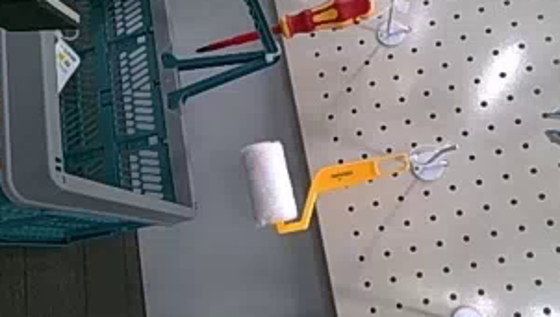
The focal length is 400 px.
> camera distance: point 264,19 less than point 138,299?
Yes
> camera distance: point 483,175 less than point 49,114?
No
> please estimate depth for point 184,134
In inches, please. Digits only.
16.1
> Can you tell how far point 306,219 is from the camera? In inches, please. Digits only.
15.5
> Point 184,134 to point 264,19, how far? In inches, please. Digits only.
5.5
